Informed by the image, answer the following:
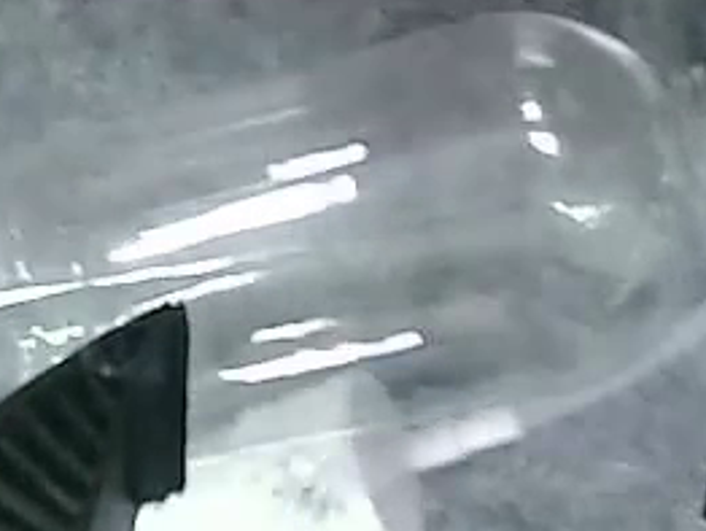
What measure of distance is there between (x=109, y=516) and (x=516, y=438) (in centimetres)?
7.2

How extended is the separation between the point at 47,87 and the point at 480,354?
0.07 metres

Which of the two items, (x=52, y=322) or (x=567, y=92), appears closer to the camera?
(x=567, y=92)

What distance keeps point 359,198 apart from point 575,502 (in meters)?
0.05

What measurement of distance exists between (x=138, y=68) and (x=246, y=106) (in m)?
0.02

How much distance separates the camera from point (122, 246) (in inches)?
6.62

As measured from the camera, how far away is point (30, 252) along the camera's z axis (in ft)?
0.56

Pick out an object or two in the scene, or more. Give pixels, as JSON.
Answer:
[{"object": "capless clear bottle", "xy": [284, 222]}]

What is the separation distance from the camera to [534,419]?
0.527 ft

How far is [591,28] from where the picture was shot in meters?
0.15

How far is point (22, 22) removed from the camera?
0.537ft

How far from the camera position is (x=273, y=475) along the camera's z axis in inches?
6.23

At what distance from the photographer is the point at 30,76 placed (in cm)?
16.5

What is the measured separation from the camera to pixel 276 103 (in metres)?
0.16

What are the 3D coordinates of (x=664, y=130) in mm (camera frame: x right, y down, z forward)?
(38, -16, 148)

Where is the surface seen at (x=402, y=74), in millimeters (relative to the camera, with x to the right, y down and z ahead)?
(6, -24, 154)

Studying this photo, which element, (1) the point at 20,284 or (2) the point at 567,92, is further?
(1) the point at 20,284
